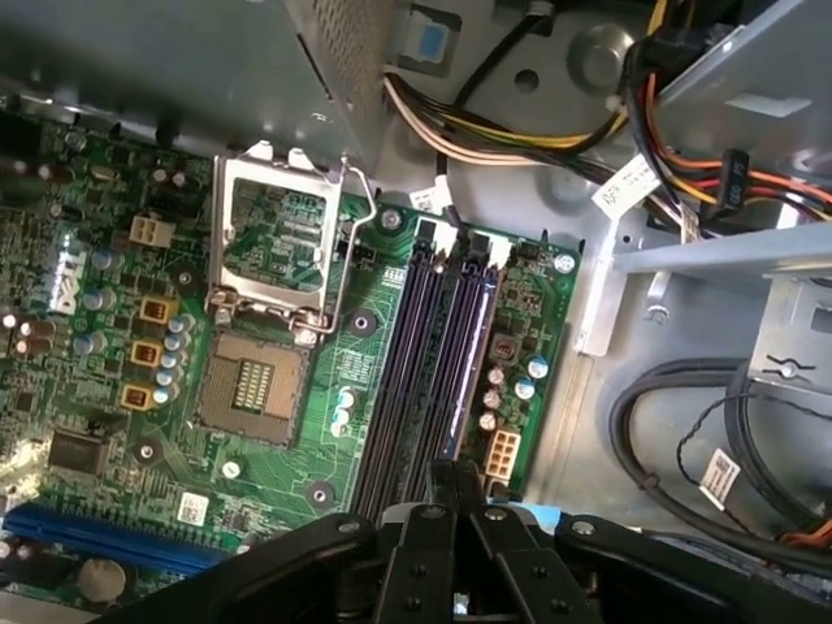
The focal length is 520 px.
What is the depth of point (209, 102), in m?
0.15
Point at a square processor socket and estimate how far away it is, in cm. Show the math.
Pixel: (255, 380)
Opposite edges: (205, 376), (302, 400)
Size in pixels = √((302 − 205)² + (400 − 376)²) = 100 px
Real size ≈ 4.1 cm
Distance = focal length × real size ÷ size in pixels = 520 × 4.1 ÷ 100 = 21.3 cm
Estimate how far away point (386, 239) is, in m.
0.21
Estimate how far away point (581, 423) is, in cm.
22.6
